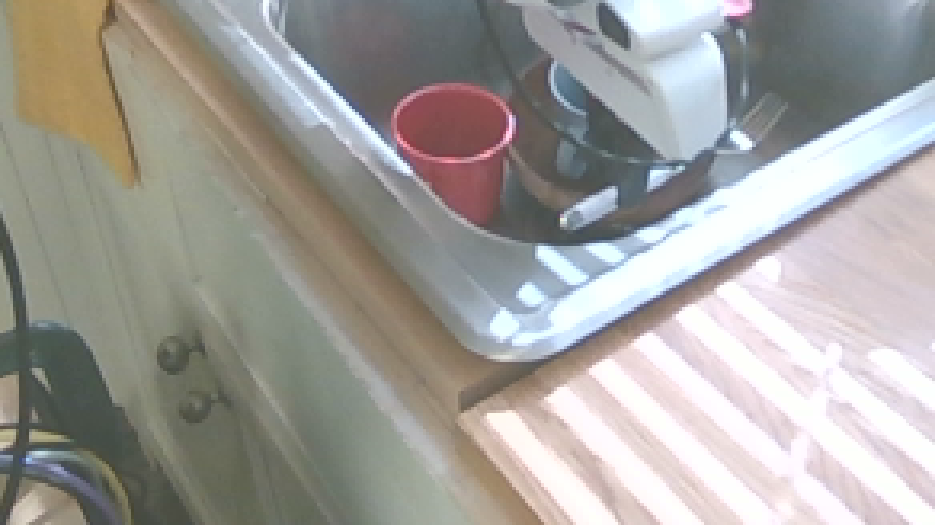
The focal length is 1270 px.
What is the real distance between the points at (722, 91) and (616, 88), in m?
0.079
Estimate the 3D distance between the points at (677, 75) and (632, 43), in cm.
3.5
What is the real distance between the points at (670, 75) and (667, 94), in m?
0.011
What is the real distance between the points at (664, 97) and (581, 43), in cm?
11.0
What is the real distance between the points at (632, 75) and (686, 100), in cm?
5.1
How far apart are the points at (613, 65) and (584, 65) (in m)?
0.045
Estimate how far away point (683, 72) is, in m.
0.742
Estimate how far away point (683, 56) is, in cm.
74.4
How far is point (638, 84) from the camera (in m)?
0.778
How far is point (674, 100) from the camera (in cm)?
74.3
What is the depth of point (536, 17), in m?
0.887
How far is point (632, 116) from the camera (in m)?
0.801
